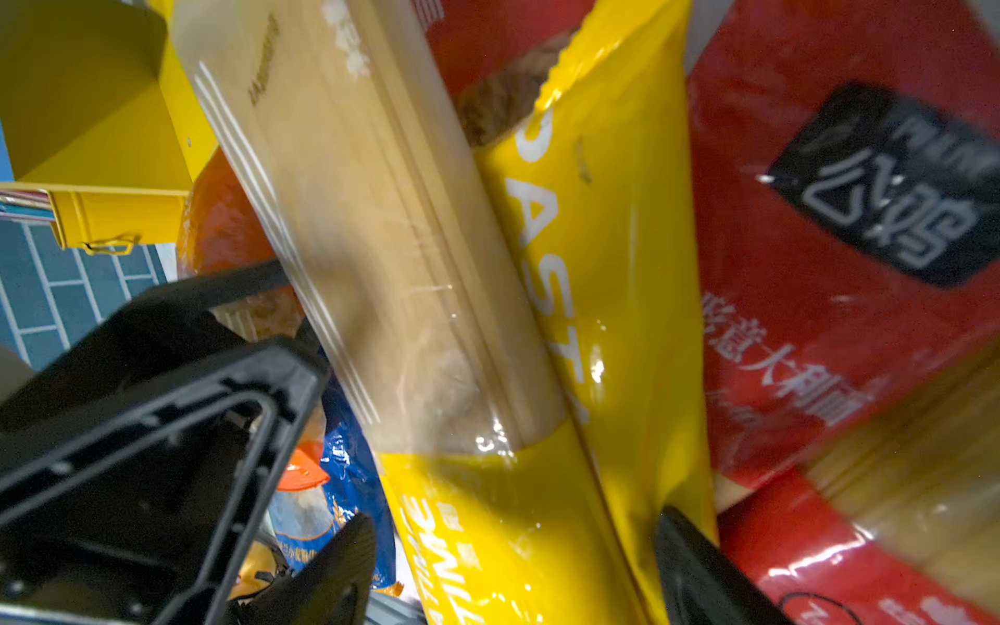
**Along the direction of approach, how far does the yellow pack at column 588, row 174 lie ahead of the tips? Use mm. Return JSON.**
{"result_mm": 19}

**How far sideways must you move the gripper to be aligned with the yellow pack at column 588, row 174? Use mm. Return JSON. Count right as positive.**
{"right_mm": 19}

